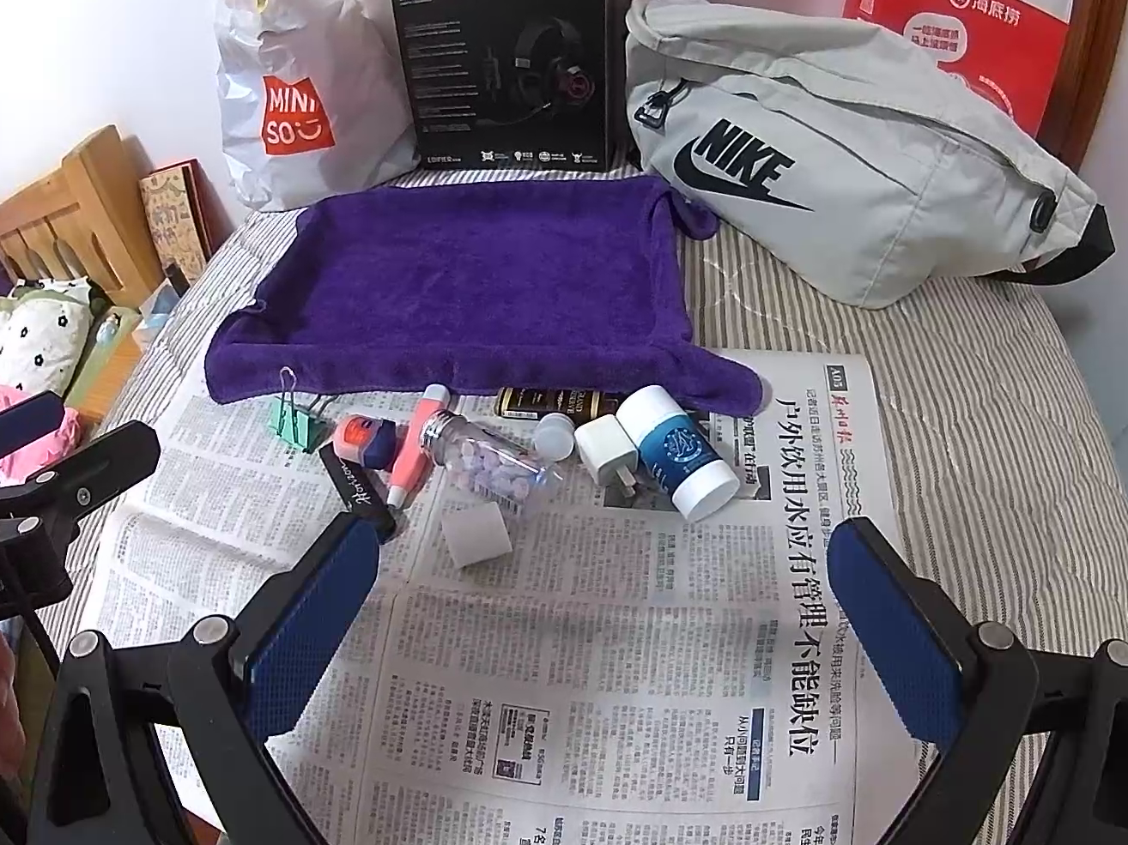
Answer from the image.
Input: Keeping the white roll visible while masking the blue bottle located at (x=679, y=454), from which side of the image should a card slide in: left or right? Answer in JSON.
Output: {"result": "right"}
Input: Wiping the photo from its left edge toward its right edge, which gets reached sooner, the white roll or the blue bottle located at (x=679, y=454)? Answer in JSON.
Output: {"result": "the white roll"}
